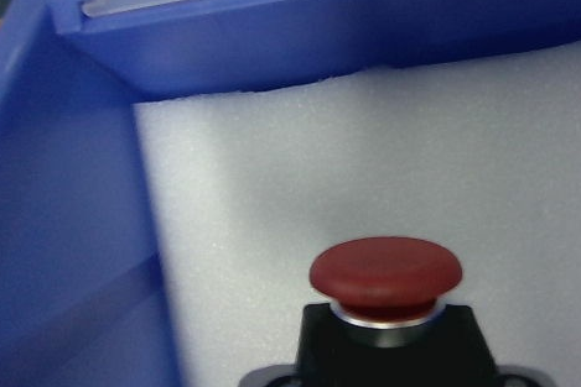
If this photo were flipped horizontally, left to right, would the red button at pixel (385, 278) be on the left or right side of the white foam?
Right.

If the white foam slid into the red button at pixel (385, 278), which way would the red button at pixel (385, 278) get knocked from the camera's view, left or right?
Left.

